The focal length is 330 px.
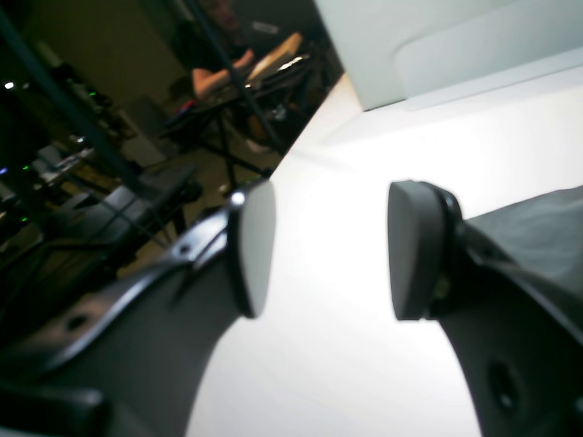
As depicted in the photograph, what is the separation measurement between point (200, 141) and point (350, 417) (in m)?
1.24

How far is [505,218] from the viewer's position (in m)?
0.30

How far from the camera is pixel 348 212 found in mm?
468

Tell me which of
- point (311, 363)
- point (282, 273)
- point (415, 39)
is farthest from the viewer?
point (415, 39)

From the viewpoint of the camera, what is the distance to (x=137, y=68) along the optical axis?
424.6cm

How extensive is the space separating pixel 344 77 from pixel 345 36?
16.69 inches

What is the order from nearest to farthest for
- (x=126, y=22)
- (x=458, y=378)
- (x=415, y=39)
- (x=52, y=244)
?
(x=458, y=378) < (x=415, y=39) < (x=52, y=244) < (x=126, y=22)

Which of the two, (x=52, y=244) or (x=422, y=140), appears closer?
(x=422, y=140)

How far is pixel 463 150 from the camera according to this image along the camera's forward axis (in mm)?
430

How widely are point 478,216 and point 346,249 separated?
15.9cm

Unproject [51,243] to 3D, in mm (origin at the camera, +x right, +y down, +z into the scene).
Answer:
(-523, 55, 797)

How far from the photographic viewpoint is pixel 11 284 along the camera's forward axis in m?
0.73

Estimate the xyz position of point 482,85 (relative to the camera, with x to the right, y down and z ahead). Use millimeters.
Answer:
(333, -233, 536)

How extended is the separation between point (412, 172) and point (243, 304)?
0.41 meters

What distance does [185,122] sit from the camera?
4.176ft

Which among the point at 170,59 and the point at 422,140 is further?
the point at 170,59

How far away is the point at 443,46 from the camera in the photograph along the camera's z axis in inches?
22.14

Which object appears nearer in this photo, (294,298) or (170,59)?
(294,298)

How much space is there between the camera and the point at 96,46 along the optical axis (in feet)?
13.57

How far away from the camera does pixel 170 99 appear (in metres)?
4.40

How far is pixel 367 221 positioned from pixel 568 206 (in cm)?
22.2

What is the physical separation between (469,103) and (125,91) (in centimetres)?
472.6

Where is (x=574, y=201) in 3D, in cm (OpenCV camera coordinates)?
(26.4, -1.6, 27.4)
